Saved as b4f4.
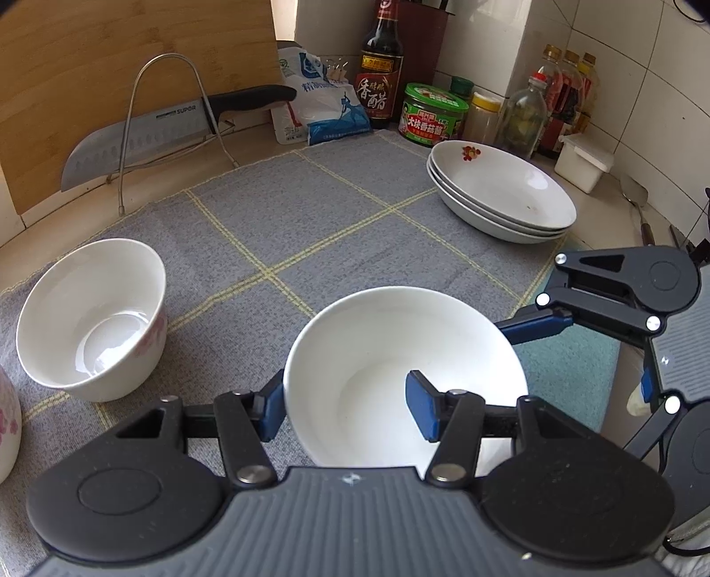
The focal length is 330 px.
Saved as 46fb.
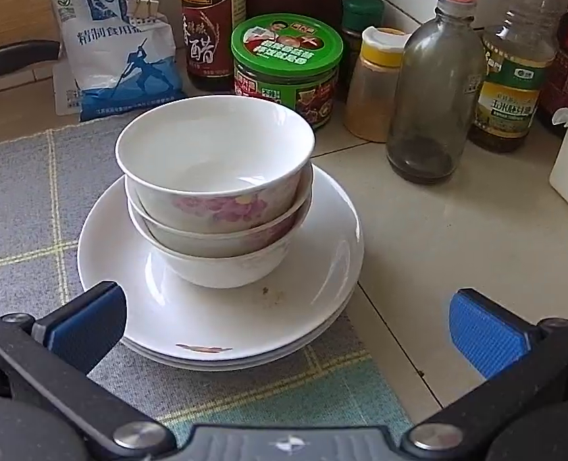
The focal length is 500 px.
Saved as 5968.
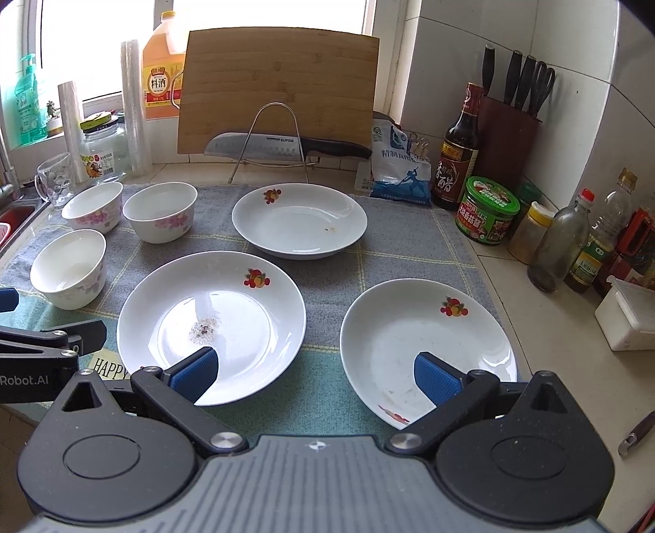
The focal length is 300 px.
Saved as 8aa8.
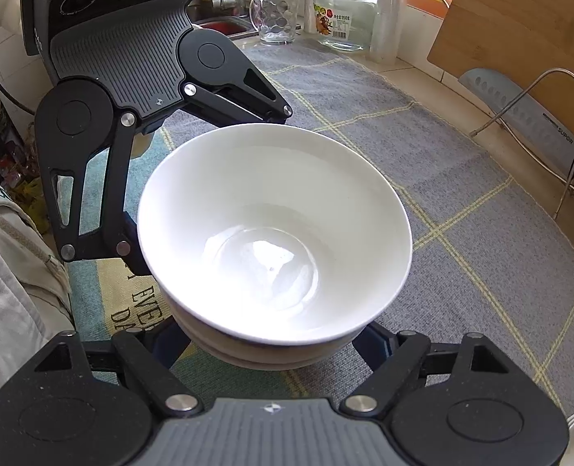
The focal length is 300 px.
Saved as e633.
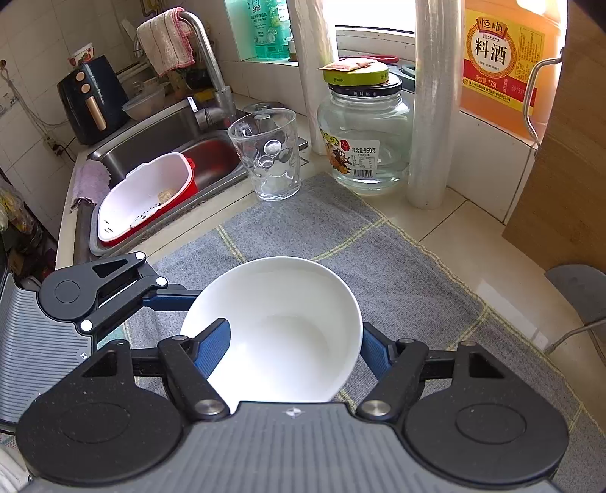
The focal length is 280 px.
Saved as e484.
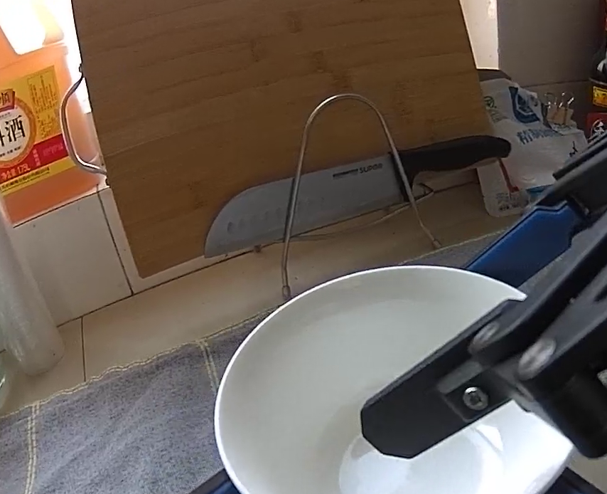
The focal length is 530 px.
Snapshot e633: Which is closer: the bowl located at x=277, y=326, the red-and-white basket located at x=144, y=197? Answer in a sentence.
The bowl is closer to the camera.
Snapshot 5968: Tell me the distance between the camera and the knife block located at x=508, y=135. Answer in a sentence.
I'd say 16.9 inches.
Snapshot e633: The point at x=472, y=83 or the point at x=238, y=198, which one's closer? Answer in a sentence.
The point at x=472, y=83 is in front.
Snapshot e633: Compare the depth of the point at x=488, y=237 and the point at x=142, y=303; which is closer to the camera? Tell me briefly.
Should be the point at x=142, y=303.
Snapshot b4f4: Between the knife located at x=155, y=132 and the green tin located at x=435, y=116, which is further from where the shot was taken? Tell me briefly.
Farther: the green tin
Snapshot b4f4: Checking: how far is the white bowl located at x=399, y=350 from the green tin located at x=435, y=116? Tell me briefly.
Somewhere around 15.7 inches.
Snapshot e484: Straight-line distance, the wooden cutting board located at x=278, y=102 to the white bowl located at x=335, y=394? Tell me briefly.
Roughly 12.2 inches.
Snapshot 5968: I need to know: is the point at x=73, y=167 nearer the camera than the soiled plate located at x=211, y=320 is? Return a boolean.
false
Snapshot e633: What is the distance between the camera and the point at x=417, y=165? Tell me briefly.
Roughly 10.9 inches from the viewpoint.
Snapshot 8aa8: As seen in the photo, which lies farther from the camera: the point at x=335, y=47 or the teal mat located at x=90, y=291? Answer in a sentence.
I'd go with the point at x=335, y=47.
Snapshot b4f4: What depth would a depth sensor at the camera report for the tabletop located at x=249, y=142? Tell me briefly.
Around 16.1 inches.
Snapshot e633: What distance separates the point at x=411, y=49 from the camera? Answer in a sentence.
It's about 13.2 inches away.
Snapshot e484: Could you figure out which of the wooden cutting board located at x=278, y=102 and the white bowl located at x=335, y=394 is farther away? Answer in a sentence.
That's the wooden cutting board.
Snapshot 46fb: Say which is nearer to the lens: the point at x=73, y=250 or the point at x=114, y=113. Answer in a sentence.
The nearer one is the point at x=73, y=250.
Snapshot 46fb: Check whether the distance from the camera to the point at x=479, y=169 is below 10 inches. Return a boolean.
false
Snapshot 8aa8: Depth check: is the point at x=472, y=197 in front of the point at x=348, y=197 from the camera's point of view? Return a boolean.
false
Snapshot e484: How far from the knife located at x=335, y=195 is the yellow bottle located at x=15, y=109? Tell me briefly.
About 11.6 inches apart.
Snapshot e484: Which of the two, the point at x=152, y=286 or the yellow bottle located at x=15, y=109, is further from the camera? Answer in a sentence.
The point at x=152, y=286 is the farther one.
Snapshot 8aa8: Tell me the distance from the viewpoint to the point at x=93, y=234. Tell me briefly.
Somewhere near 4.8 inches.
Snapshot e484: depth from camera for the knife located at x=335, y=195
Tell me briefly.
Estimated at 17.6 inches.
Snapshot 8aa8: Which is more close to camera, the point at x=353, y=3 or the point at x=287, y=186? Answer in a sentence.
The point at x=287, y=186 is closer.
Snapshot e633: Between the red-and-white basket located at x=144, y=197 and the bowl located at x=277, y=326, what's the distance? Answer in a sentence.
I'd say 19.4 inches.
